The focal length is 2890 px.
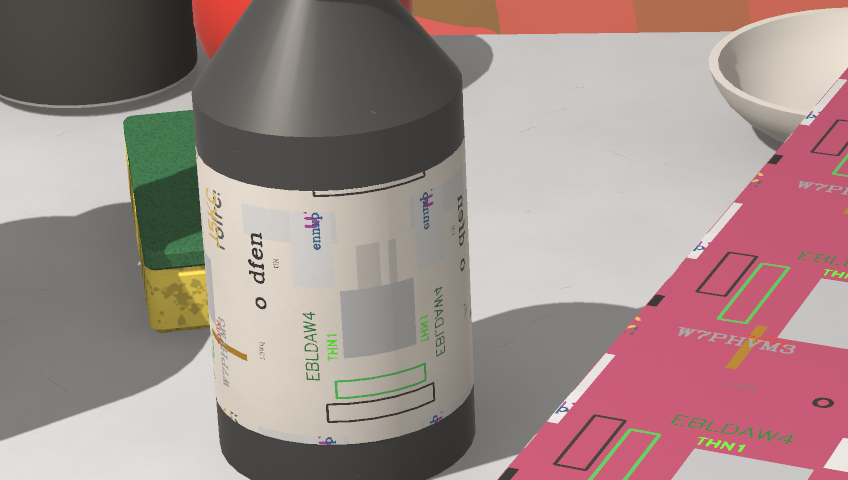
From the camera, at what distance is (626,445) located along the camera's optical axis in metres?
0.626

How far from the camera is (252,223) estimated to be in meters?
0.701

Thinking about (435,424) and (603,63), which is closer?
(435,424)

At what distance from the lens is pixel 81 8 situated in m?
0.945

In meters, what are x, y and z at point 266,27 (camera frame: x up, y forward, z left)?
(0.051, 0.696, 0.038)

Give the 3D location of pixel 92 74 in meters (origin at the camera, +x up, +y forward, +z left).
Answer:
(0.055, 0.955, 0.109)

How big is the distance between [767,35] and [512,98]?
0.087m

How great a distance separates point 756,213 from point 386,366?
10.3 centimetres

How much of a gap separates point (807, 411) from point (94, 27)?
1.253ft

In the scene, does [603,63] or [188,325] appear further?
[603,63]

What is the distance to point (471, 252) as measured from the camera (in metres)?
0.855

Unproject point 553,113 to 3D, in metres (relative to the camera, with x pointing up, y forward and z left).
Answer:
(0.042, 0.949, -0.043)

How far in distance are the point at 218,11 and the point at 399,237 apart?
0.250 metres

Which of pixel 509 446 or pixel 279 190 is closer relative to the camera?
pixel 279 190

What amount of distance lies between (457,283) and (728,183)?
19.2cm

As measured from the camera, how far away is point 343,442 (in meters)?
0.720

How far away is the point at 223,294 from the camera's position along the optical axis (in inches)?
28.33

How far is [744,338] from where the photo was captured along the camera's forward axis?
0.670 meters

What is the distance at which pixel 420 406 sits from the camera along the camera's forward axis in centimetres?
72.4

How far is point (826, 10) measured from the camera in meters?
0.958

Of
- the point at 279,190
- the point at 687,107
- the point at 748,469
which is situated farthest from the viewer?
the point at 687,107

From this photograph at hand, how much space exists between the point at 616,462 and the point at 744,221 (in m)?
0.127

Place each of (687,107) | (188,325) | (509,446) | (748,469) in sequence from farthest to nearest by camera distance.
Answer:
(687,107) > (188,325) > (509,446) > (748,469)
